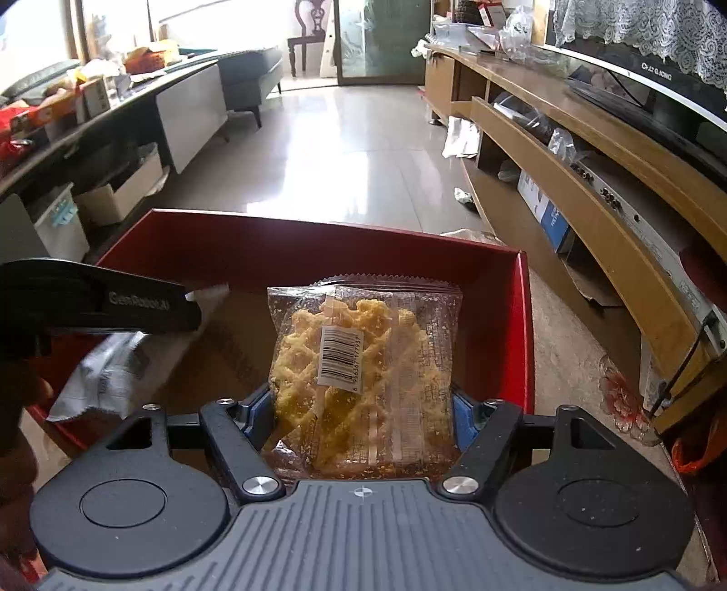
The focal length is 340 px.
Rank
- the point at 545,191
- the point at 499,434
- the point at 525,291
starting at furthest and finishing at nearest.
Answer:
1. the point at 545,191
2. the point at 525,291
3. the point at 499,434

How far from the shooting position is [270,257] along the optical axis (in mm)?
222

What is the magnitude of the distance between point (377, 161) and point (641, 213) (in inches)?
36.18

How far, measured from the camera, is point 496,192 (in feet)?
2.14

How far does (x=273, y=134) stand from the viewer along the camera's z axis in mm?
1308

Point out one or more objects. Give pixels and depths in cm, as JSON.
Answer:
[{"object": "long wooden TV cabinet", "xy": [593, 224], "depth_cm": 30.4}]

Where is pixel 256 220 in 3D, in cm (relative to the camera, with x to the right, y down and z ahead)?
(-6.9, -5.6, 20.7)

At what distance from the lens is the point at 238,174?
104.1 cm

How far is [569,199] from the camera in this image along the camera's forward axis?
1.132ft

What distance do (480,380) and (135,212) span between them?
829mm

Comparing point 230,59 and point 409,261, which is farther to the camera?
point 230,59

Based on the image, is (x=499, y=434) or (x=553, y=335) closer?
(x=499, y=434)

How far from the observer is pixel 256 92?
1.24 metres

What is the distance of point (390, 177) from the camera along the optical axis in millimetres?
966

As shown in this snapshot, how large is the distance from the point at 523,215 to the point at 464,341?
500 millimetres

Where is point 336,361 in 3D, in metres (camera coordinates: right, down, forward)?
(-0.009, 0.018, 0.112)

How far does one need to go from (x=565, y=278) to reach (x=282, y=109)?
5.695ft

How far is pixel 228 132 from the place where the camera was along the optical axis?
1383mm
